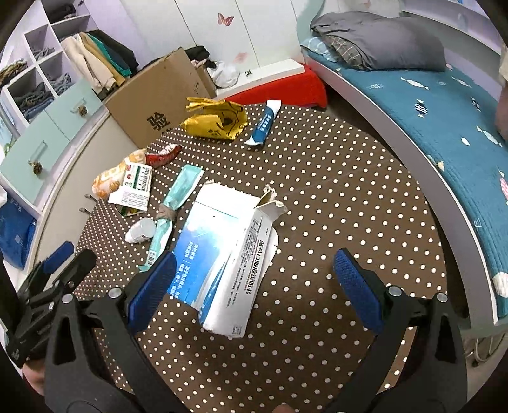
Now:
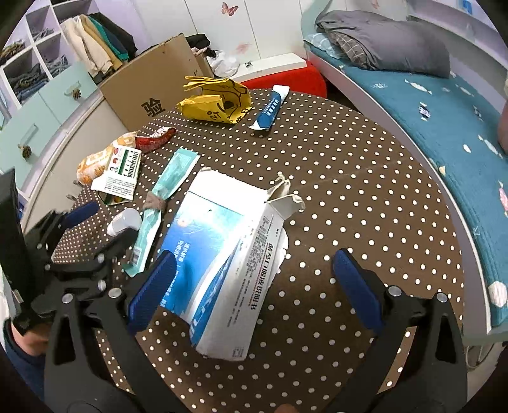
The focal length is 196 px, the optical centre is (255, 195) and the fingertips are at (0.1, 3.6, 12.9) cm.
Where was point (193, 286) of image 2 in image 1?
[202, 278]
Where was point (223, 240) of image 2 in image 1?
[225, 240]
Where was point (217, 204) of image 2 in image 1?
[220, 211]
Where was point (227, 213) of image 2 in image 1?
[227, 218]
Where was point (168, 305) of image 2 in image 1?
[181, 297]
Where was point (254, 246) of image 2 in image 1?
[246, 242]
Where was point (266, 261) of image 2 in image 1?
[258, 254]
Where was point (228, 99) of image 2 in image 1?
[227, 116]
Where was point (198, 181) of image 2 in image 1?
[203, 192]
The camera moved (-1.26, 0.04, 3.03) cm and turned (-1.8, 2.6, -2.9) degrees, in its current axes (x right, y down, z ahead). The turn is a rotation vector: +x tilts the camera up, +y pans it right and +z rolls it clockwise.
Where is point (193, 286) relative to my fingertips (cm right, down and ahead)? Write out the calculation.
Same point in image 1: (202, 278)
Lens distortion: too large to triangulate
Depth ≈ 12.5 cm
Right of the camera ≈ -4.5 cm
Down from the camera ≈ 6.5 cm
From the fingertips = (right, down, depth) - fingertips = (-4.5, 6.5, 12.5) - (0.1, 3.6, 12.9) = (-4.6, 2.9, -0.4) cm
Between the fingers? no
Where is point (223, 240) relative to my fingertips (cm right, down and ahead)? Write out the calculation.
Same point in image 1: (225, 240)
Lens distortion: small
Corrected for the turn = (225, 240) rotated by (1.8, -2.6, 2.9) degrees = (214, 232)
Parallax in x = 214 - 223 = -9 px, too small to triangulate
Depth ≈ 13.5 cm
Right of the camera = (x - centre x) * depth / focal length = (223 - 255) * 13.5 / 196 = -2.2 cm
Down from the camera = (y - centre y) * depth / focal length = (240 - 195) * 13.5 / 196 = 3.1 cm
From the fingertips = (right, down, depth) - fingertips = (-2.2, 3.1, 13.5) - (0.1, 3.6, 12.9) = (-2.3, -0.5, 0.6) cm
Between the fingers? maybe
